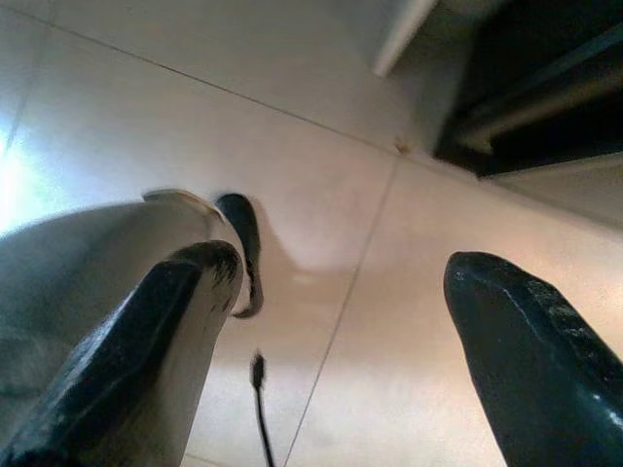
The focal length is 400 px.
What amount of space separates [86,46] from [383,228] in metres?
0.531

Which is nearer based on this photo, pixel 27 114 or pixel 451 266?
pixel 451 266

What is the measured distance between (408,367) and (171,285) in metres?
0.638

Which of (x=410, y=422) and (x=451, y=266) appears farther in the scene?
(x=410, y=422)

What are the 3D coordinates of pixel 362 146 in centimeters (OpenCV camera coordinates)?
(7.8, -12.7, 60.8)

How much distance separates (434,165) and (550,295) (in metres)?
0.574

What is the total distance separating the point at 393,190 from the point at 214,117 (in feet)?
0.972

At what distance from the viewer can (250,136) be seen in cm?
60.1

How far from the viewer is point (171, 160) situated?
0.599 m

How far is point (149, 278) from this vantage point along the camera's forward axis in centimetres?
7.4

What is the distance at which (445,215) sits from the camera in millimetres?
619

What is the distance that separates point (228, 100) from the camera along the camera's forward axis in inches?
23.44

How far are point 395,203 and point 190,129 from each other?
335mm

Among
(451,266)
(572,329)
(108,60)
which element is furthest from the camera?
(108,60)

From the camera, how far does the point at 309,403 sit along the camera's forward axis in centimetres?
64.8

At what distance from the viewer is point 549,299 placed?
0.229 ft

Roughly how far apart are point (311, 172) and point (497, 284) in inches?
21.36

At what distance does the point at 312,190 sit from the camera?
612mm

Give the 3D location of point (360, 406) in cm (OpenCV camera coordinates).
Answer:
(8.1, 29.3, 65.0)

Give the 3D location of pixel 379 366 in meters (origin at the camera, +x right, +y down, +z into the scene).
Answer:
(0.110, 0.224, 0.641)

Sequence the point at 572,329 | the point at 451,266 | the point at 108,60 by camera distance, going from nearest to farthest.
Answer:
the point at 572,329 < the point at 451,266 < the point at 108,60

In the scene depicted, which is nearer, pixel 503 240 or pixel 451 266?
pixel 451 266

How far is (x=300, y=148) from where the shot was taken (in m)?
0.605
